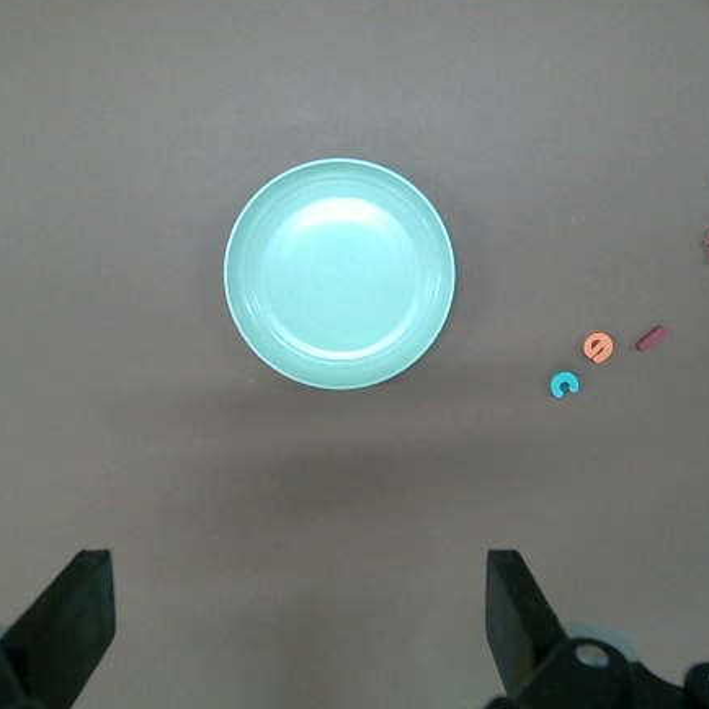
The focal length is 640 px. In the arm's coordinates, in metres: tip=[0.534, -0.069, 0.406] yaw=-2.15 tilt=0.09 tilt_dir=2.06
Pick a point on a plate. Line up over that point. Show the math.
Plate: at (338, 260)
Going straight down, the gripper lands at: (349, 318)
Error right in the picture ≈ -0.007 m
Error up in the picture ≈ 0.051 m
Picture right, in the arm's axes = (cos(yaw), sin(yaw)) = (cos(-2.15), sin(-2.15)) = (-0.547, -0.837)
Picture up, in the arm's axes = (-sin(yaw), cos(yaw)) = (0.837, -0.547)
Move = error right × picture right + error up × picture up = -0.007 × (-0.547, -0.837) + 0.051 × (0.837, -0.547) = (0.047, -0.022) m
Goal = tip + move = (0.534, -0.069) + (0.047, -0.022) = (0.581, -0.091) m
Length of the move = √(0.047² + (-0.022)²) = 0.052 m
Lined up before moving (within 0.02 m)? 0.052 ≥ 0.02, so no
